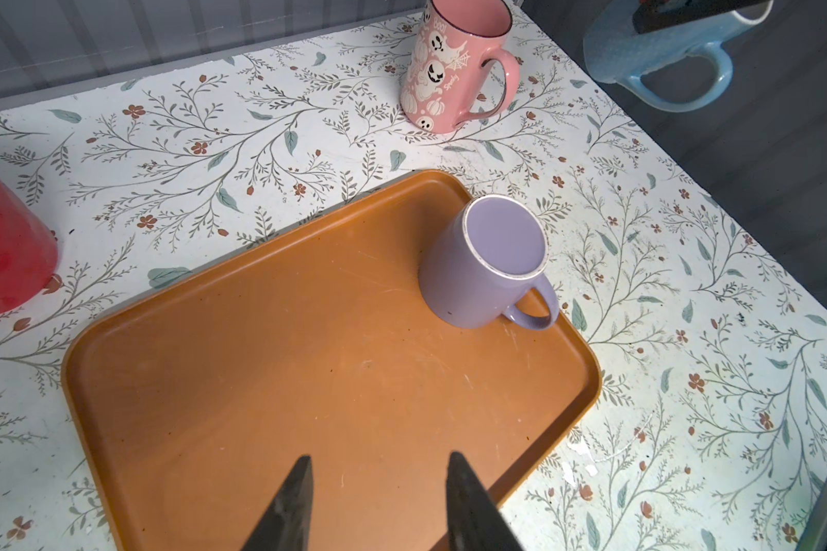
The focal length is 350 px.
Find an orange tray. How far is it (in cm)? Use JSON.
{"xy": [291, 353], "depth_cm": 28.5}
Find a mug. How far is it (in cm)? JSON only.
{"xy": [480, 10], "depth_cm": 36.9}
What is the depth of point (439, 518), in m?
0.260
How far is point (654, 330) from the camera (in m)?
0.373
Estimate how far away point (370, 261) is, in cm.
33.4
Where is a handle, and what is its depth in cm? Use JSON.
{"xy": [710, 50], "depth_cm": 25.7}
